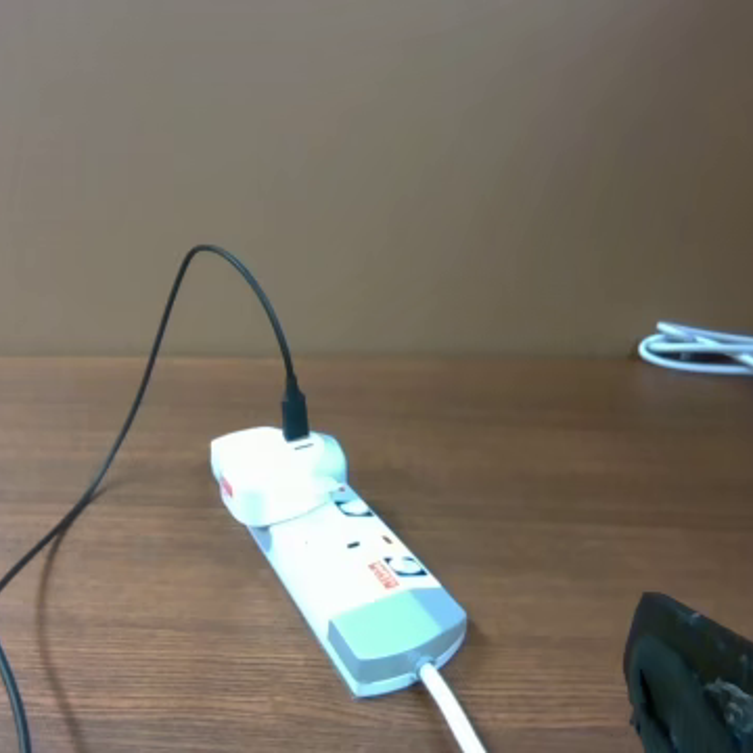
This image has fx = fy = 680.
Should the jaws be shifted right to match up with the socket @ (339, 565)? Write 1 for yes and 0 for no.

1

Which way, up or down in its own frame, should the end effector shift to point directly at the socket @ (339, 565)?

down

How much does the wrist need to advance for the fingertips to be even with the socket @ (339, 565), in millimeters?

203 millimeters

